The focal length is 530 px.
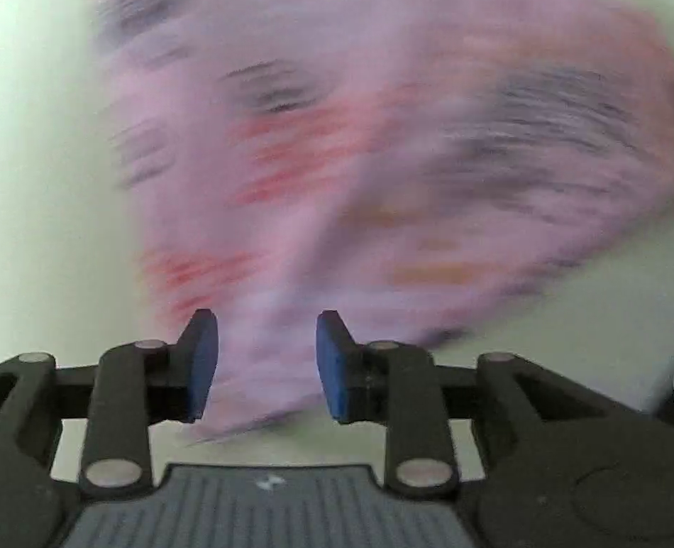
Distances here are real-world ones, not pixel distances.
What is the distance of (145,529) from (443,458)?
0.039 m

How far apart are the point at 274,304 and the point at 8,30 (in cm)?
19.4

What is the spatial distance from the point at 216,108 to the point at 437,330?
0.119 meters

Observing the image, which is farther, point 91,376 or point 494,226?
point 494,226

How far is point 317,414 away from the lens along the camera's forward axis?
17.0cm

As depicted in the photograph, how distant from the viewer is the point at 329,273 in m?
0.183

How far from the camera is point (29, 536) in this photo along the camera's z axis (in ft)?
0.155

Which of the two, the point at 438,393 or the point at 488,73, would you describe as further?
the point at 488,73

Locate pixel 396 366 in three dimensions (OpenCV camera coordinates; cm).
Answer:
(1.1, 1.7, 9.7)

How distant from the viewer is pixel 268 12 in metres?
0.205

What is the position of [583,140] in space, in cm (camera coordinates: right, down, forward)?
(10.0, -4.9, 19.0)

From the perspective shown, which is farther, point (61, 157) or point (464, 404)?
point (61, 157)

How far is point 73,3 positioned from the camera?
20.8 cm

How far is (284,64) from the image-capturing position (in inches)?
7.90

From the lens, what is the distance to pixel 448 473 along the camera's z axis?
6.5 centimetres

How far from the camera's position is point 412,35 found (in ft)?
0.658

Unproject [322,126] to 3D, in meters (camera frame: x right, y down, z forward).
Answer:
(-0.005, -0.056, 0.195)

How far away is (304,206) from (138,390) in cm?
11.7

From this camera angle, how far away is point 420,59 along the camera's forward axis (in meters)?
0.198

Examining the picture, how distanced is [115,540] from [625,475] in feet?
0.207

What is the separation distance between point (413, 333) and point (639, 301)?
0.294 ft
